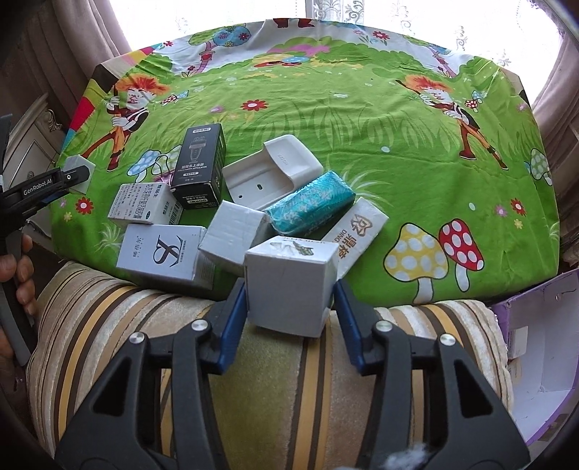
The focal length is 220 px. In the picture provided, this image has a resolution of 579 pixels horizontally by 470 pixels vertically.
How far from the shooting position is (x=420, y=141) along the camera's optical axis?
0.24 m

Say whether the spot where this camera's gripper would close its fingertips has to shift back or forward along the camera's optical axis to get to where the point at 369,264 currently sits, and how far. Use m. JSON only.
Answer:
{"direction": "forward", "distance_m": 0.042}

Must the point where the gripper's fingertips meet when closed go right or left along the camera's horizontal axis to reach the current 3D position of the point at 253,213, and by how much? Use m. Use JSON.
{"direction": "left", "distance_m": 0.027}

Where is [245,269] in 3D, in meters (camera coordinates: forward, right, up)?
(0.105, -0.023, -0.022)

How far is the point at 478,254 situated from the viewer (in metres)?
0.16

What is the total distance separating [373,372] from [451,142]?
30.8 cm

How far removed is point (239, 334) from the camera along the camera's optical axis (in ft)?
0.29

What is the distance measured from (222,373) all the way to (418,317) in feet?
0.38

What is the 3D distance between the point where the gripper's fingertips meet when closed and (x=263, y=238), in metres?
0.04

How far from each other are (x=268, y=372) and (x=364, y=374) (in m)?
0.04

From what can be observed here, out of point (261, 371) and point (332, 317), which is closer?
point (261, 371)

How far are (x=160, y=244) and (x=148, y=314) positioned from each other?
58 mm

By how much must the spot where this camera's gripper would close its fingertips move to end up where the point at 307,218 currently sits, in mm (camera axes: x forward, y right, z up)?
(35, 9, 41)

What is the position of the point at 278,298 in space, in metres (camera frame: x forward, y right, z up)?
(0.100, -0.007, -0.034)

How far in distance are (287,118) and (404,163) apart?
15.4 cm

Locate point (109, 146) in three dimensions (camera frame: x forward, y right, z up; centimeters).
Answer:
(26.8, -31.6, 13.4)

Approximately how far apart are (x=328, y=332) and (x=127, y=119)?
46.6cm

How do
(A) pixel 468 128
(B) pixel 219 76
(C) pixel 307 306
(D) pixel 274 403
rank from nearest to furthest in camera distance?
(D) pixel 274 403
(C) pixel 307 306
(A) pixel 468 128
(B) pixel 219 76

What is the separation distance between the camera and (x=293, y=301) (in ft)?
0.32

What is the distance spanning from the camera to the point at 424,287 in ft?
0.52

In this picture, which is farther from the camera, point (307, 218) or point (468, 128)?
point (468, 128)

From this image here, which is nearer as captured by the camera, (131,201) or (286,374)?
(286,374)

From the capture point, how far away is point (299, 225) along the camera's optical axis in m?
0.16

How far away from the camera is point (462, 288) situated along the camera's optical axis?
0.497 ft

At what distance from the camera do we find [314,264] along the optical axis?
0.308 ft

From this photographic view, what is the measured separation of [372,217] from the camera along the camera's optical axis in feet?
0.56

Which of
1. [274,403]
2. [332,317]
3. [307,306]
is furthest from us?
[332,317]
